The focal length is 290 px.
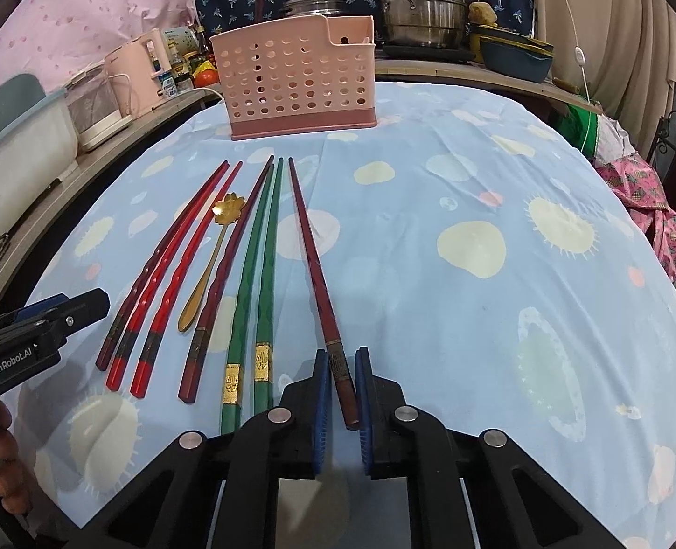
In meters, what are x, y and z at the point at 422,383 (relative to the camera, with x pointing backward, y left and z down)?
(-0.113, -0.036, 0.046)

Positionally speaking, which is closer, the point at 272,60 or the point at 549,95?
the point at 272,60

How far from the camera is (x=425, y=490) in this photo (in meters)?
0.047

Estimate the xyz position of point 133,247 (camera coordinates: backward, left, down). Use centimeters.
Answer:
(-20.5, 17.8, -2.6)

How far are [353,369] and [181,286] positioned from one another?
122 mm

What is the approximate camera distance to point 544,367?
0.107 metres

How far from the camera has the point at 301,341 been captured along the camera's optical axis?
133mm

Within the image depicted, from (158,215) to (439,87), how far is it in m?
0.512

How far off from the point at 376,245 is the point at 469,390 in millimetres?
97

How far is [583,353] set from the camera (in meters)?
0.106

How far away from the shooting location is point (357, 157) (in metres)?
0.247

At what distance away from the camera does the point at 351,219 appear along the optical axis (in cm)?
18.9

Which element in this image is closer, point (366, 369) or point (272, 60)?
point (366, 369)

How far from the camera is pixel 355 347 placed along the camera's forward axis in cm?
12.9

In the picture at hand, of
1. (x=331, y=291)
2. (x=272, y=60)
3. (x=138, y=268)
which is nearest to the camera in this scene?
(x=331, y=291)

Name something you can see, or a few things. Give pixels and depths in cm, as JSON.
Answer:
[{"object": "gold flower-headed spoon", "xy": [211, 259], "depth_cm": 18.0}, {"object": "blue tablecloth", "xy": [435, 300], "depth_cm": 14.0}, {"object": "pink perforated utensil basket", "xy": [297, 81], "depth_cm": 27.0}]

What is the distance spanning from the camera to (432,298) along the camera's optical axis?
14.1cm

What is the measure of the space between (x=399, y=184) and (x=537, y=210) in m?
0.112
